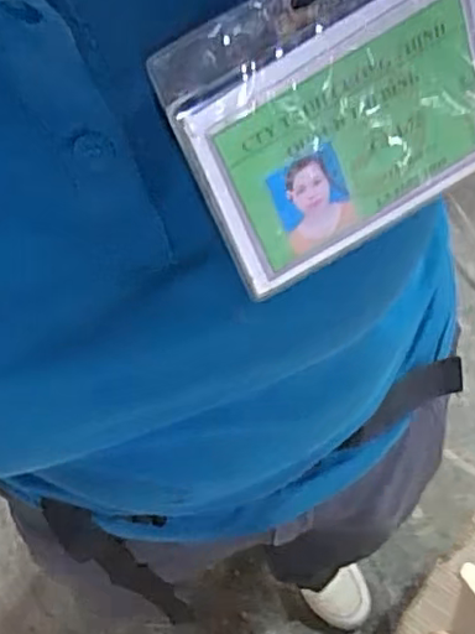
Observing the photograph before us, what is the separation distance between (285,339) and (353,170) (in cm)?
6.3

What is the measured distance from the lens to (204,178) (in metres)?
0.217

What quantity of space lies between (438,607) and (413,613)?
0.037 metres

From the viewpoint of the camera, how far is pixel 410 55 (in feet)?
0.726

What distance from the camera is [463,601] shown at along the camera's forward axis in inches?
42.32

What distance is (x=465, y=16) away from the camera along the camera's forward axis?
22.5 centimetres

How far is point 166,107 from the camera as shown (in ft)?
0.670

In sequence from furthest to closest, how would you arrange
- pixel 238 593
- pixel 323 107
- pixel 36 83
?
pixel 238 593
pixel 323 107
pixel 36 83

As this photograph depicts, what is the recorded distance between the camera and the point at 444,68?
22.8 cm

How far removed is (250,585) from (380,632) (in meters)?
0.220

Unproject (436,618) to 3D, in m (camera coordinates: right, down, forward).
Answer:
(0.288, 0.436, 1.074)

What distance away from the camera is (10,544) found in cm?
126.8

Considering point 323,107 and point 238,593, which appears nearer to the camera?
point 323,107

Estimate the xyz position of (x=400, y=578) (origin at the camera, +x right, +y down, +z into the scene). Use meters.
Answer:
(0.267, 0.429, 1.222)

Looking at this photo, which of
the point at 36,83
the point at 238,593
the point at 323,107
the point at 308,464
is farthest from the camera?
the point at 238,593

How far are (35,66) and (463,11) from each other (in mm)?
122

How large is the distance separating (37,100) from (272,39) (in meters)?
0.064

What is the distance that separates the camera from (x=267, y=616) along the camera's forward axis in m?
1.208

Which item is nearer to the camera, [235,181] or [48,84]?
[48,84]

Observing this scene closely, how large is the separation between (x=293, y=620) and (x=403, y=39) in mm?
1139

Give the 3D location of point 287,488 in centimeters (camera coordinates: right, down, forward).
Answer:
(2.7, 9.3, 40.7)

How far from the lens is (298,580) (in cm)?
114.1

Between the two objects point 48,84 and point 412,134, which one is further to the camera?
point 412,134
